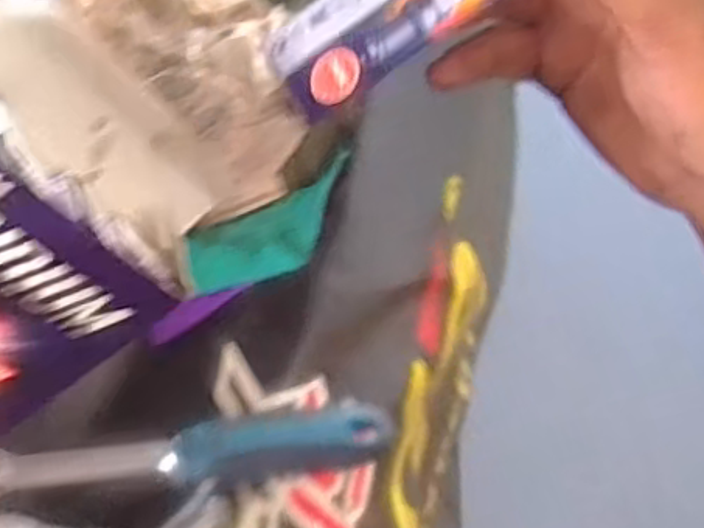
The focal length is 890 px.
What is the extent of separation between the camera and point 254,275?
37.8 cm

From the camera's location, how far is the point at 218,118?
1.280ft

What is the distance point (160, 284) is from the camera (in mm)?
266

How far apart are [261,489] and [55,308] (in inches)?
5.50

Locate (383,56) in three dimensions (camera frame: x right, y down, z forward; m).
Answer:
(0.009, -0.065, 0.275)

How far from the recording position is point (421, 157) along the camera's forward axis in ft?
1.396

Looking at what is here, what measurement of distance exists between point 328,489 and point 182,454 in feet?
0.222

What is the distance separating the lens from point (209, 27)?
41.5 cm

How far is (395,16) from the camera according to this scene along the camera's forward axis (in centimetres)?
26.8

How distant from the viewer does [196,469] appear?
343 mm

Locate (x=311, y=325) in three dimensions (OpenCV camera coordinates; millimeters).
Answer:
(-19, 26, 392)

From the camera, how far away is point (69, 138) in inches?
9.75

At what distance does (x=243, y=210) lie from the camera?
38.4 centimetres

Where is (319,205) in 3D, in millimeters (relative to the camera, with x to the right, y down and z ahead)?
(-15, -26, 385)
